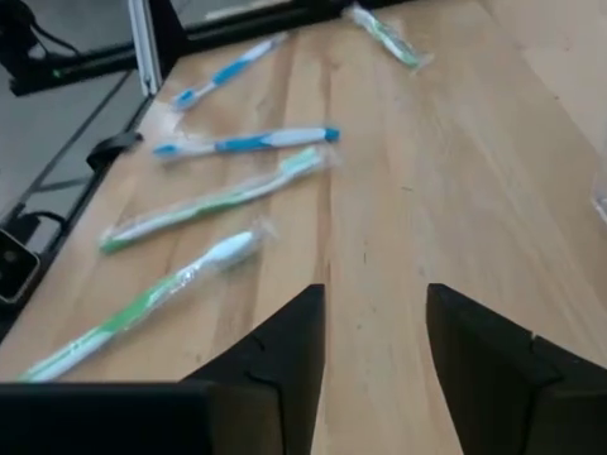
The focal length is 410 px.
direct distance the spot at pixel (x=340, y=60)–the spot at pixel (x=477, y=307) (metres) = 0.438
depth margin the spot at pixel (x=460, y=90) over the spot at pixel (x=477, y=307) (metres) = 0.272
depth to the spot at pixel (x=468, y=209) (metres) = 0.258
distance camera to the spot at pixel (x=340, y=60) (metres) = 0.470
